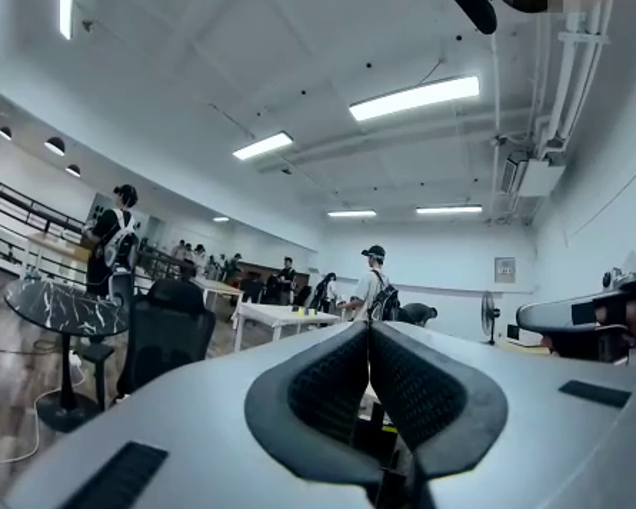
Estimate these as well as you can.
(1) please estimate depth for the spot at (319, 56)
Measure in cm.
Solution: 232.3 centimeters
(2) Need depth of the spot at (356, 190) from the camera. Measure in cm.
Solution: 569.0 centimeters
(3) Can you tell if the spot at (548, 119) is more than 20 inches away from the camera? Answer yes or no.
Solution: yes
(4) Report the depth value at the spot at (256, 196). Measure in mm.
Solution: 5937 millimeters
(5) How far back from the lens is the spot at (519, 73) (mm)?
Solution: 1361 millimeters
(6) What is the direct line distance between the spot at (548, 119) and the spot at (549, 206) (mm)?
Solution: 2661 millimeters
